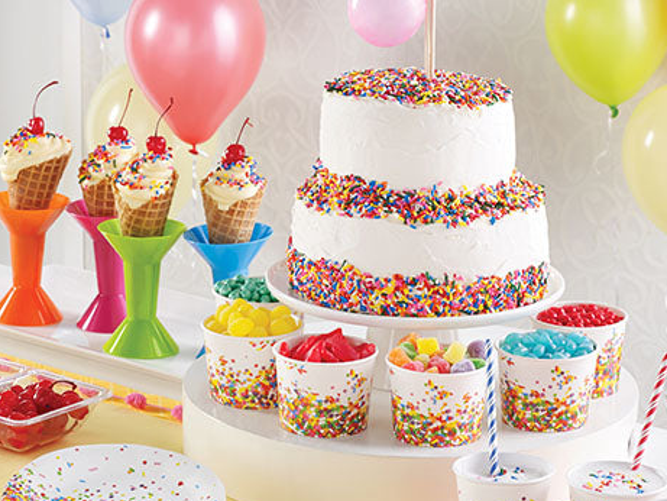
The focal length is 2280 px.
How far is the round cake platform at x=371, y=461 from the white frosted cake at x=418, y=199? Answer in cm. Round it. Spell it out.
Twenty-two centimetres.
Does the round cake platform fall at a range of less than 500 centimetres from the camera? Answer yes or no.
Yes.
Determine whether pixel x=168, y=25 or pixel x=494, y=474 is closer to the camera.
Pixel x=494, y=474.
